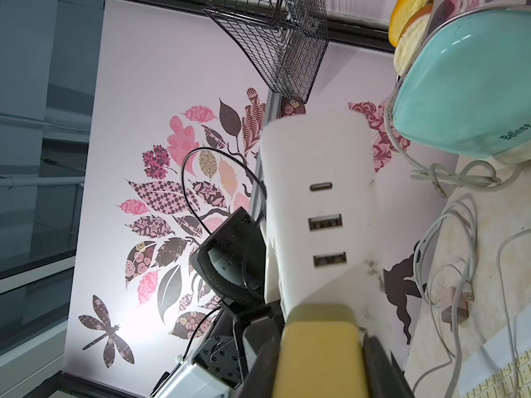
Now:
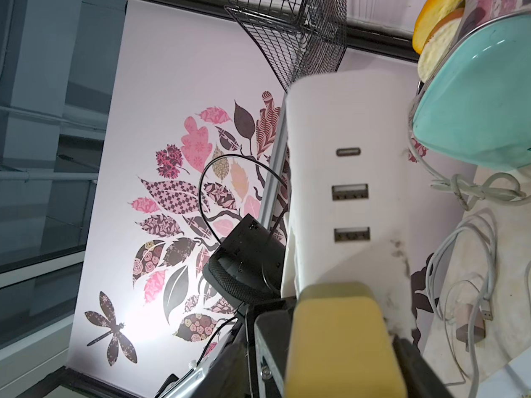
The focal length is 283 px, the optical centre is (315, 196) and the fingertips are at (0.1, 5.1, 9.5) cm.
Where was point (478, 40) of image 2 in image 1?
[445, 36]
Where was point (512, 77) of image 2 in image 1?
[482, 71]
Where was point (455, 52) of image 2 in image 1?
[425, 47]
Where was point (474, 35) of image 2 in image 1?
[442, 31]
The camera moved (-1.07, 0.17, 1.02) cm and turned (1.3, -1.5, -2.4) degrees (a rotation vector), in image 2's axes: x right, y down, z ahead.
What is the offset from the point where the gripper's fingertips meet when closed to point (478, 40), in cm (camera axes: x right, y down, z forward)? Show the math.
Same point in image 1: (445, 36)
Lens distortion: small
With the camera's turn undone = (445, 36) rotated by (-1.3, 1.5, 2.4) degrees = (459, 48)
Parallax in x = 459 - 478 = -19 px
Pixels from centre = 459 - 315 = 144 px
Depth = (focal length * move right - pixels from centre * move ahead) / parallax = (283 * (-1.07) - 144 * 1.02) / (-19) = (-302.81 - 146.88) / (-19) = -449.69 / (-19) = 23.7 cm
Right of the camera ≈ 13.7 cm
Down from the camera ≈ -12.2 cm
From the fingertips = (right, down, depth) - fingertips = (13.7, -12.2, 23.7) - (0.1, 5.1, 9.5) = (13.6, -17.3, 14.2) cm
Between the fingers? no
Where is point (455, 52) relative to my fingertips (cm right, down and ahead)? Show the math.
Same point in image 1: (425, 47)
Lens distortion: small
With the camera's turn undone = (425, 47) rotated by (-1.3, 1.5, 2.4) degrees = (438, 58)
Parallax in x = 438 - 455 = -17 px
Pixels from centre = 438 - 315 = 123 px
Depth = (focal length * move right - pixels from centre * move ahead) / parallax = (283 * (-1.07) - 123 * 1.02) / (-17) = (-302.81 - 125.46) / (-17) = -428.27 / (-17) = 25.2 cm
Right of the camera ≈ 12.5 cm
Down from the camera ≈ -11.9 cm
From the fingertips = (right, down, depth) - fingertips = (12.5, -11.9, 25.2) - (0.1, 5.1, 9.5) = (12.4, -17.0, 15.7) cm
Between the fingers? no
